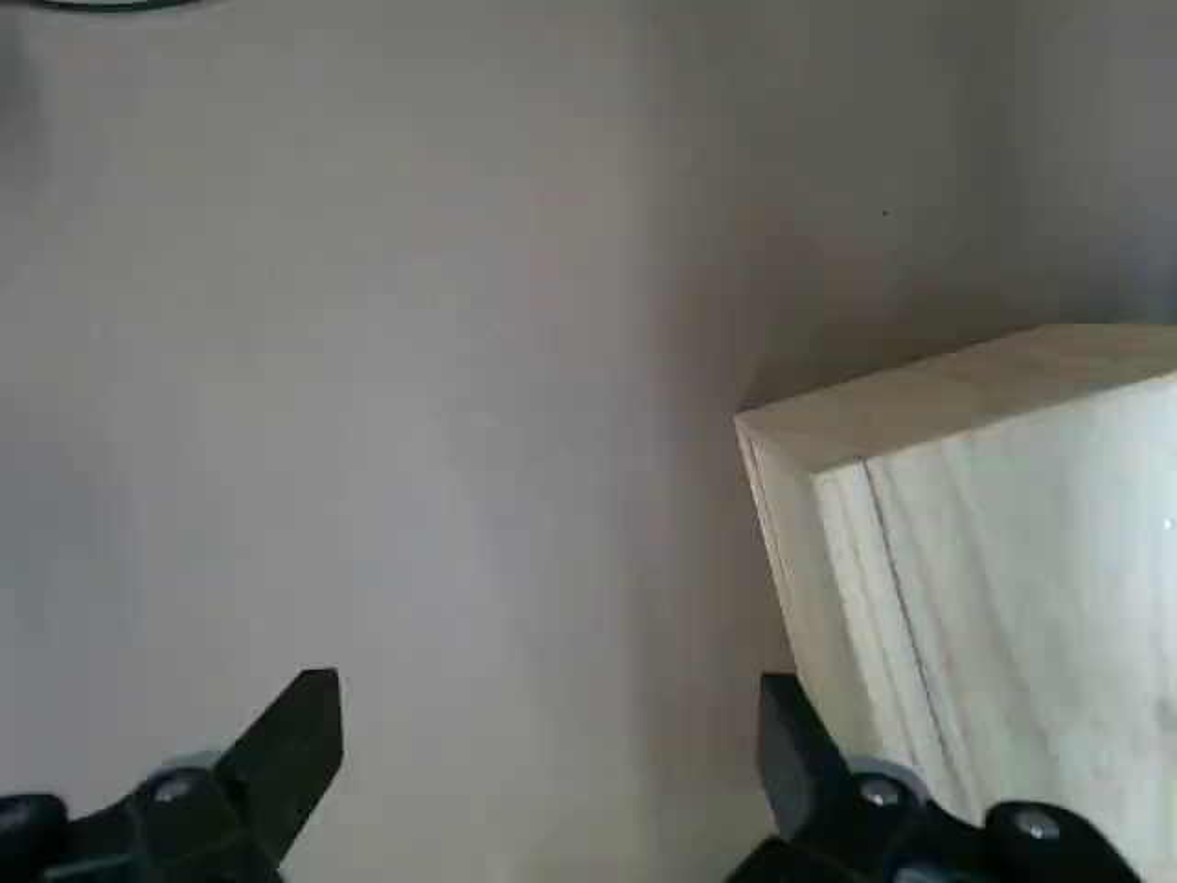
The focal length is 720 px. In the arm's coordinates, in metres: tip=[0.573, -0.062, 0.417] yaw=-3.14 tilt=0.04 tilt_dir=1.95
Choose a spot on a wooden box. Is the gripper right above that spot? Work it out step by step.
Wooden box: pixel (966, 506)
Where the gripper would land: (582, 430)
Offset right in the image ≈ 0.204 m
Offset up in the image ≈ -0.015 m
Image right, in the arm's axes = (cos(yaw), sin(yaw)) = (cos(-3.14), sin(-3.14)) = (-1.000, -0.002)
Image up, in the arm's axes = (-sin(yaw), cos(yaw)) = (0.002, -1.000)
Move = offset right × image right + offset up × image up = 0.204 × (-1.000, -0.002) + (-0.015) × (0.002, -1.000) = (-0.204, 0.015) m
Goal = tip + move = (0.573, -0.062) + (-0.204, 0.015) = (0.369, -0.047) m
Distance to move = √((-0.204)² + 0.015²) = 0.205 m
Lined up (within 0.02 m)? 0.205 ≥ 0.02, so no
